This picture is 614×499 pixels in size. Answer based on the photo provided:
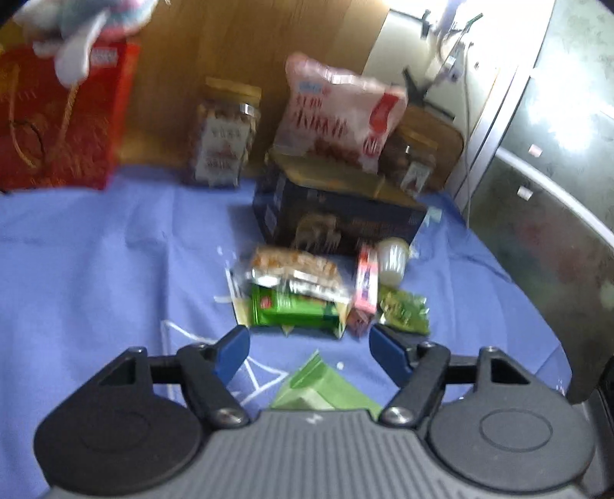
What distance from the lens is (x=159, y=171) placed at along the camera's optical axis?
37.2cm

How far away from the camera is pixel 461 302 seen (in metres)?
0.360

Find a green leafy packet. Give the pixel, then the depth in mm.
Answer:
(403, 308), 292 mm

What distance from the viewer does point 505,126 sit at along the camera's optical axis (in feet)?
1.884

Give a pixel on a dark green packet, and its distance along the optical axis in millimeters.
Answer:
(295, 308), 226 millimeters

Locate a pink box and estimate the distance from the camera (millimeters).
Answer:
(367,284), 280 millimeters

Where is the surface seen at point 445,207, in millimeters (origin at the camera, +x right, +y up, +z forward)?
(338, 145, 671)

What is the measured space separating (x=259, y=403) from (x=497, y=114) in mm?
843

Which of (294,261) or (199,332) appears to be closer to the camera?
(199,332)

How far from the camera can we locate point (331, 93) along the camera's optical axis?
40.0cm

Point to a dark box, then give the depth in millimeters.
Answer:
(337, 218), 310 millimeters

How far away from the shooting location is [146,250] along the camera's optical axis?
230 millimetres

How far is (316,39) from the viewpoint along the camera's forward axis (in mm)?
375

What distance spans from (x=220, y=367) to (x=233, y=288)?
15.4 cm

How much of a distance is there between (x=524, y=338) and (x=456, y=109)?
1.851 feet

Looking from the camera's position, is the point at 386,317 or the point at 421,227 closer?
the point at 386,317

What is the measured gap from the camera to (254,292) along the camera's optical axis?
233 millimetres

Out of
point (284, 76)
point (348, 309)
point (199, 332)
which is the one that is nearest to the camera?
point (199, 332)

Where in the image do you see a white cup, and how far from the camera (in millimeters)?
[391,260], 323 millimeters

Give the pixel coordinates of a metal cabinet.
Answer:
(556, 192)

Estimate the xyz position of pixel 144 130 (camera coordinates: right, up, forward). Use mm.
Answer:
(-273, 214, 362)

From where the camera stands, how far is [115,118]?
9.89 inches

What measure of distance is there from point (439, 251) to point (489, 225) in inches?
13.98
